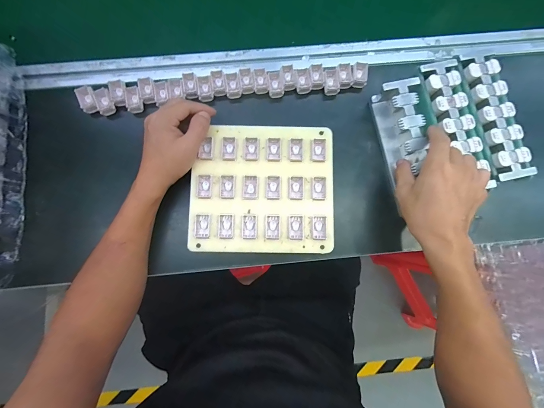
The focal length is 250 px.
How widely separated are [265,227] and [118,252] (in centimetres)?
18.6

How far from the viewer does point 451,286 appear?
0.907 ft

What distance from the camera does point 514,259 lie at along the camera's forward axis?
56.7 cm

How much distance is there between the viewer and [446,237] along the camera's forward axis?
27.6 centimetres

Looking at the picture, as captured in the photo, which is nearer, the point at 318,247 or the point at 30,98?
the point at 318,247

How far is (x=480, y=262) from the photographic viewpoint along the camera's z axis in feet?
1.91

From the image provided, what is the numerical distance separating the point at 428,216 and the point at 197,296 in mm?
400

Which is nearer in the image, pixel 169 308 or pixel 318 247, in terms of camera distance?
pixel 318 247

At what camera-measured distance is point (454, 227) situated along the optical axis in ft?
0.91

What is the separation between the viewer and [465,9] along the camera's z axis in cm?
86.4

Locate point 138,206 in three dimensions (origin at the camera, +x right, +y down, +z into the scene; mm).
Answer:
(-170, 4, 316)

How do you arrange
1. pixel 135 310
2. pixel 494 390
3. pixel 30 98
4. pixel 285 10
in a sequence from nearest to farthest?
pixel 494 390, pixel 135 310, pixel 30 98, pixel 285 10

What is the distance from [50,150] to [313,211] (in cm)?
42.1

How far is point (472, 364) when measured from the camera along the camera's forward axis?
0.903 feet

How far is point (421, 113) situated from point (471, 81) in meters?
0.08

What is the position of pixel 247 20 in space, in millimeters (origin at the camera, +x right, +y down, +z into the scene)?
(-77, -575, 785)

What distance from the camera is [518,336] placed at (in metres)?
0.53

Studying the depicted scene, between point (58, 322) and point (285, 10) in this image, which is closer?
point (58, 322)

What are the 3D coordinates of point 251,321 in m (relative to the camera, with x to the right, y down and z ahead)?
(-0.035, 0.193, 0.410)

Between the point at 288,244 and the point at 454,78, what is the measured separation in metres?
0.33

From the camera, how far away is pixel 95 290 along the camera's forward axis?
29.5cm

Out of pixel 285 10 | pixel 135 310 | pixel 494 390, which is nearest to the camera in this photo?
pixel 494 390
